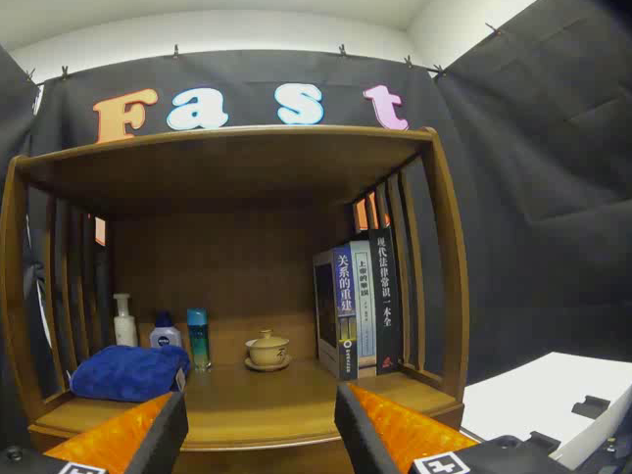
**In this image, which is closer: the folded blue towel located at column 129, row 373 or the lidded beige teacup located at column 267, row 349?**
The folded blue towel.

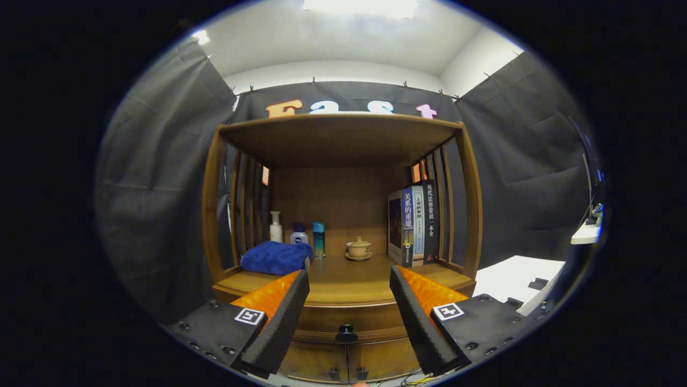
**In this image, which is closer: the spot at pixel column 464, row 96 or the lidded tea bowl located at column 358, row 248?**
The lidded tea bowl located at column 358, row 248.

